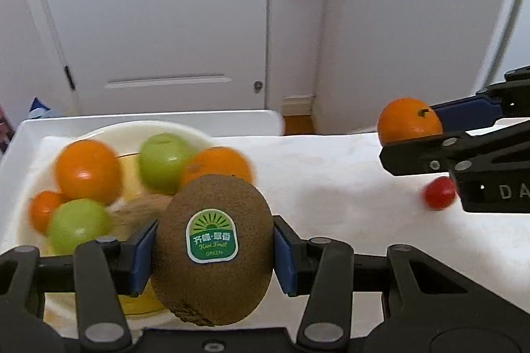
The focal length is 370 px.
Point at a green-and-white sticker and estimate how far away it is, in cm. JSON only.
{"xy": [212, 240], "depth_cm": 12.5}
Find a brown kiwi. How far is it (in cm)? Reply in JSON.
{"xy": [203, 292], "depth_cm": 12.0}
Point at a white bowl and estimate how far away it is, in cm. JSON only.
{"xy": [123, 137], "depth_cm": 35.4}
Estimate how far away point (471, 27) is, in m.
0.400
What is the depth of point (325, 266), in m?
0.088
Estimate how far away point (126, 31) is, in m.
1.241
